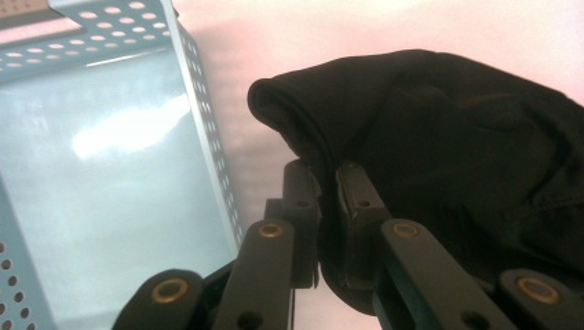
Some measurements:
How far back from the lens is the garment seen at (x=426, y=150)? Around 0.178 m.
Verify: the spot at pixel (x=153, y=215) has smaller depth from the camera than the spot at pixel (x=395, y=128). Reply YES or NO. NO
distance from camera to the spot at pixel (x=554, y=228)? 0.178 m, roughly.
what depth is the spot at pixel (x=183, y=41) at It's about 0.186 m away.
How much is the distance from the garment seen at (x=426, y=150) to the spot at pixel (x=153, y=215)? It comes to 0.228 m.
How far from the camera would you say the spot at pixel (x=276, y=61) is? 0.257 m or so.
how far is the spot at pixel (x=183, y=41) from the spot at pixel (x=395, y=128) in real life approx 0.140 m
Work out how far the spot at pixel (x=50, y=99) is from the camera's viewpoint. I'd say 0.248 m.
